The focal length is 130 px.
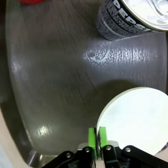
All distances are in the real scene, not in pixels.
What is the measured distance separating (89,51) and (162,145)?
0.170 meters

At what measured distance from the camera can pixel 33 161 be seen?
204mm

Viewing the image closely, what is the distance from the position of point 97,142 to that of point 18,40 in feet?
0.554

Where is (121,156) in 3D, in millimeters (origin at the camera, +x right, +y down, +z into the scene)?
(28, 55, 82)

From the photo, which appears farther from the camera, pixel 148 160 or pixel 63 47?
pixel 63 47

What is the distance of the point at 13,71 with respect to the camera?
172 mm

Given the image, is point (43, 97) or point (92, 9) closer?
point (92, 9)

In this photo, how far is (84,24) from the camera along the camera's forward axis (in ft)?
0.515

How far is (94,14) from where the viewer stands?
15.3cm

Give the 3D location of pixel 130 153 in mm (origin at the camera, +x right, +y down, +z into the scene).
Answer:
(34, 52, 80)

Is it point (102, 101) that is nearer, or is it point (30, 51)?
point (30, 51)

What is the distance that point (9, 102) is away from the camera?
174 mm

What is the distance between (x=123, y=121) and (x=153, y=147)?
0.068 metres

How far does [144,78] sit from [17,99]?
0.661 feet

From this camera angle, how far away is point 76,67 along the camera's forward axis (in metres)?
0.172

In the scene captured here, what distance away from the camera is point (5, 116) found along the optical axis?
0.167m

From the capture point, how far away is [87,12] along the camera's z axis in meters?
0.153
